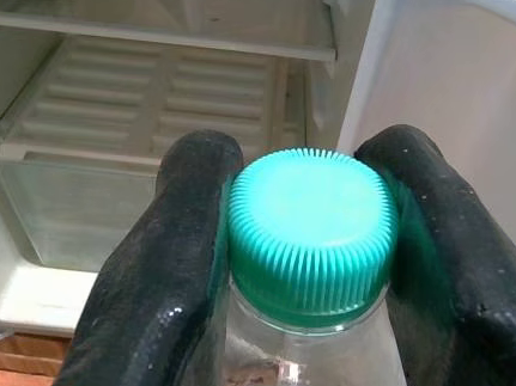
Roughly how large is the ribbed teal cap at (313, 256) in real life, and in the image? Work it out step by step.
Actual size ≈ 3.1 cm
Edge pixels: (313, 149), (313, 326)
Size in pixels = 326 − 149 = 177 px
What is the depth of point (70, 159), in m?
0.54
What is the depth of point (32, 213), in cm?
61.3
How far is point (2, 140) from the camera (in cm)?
54.0
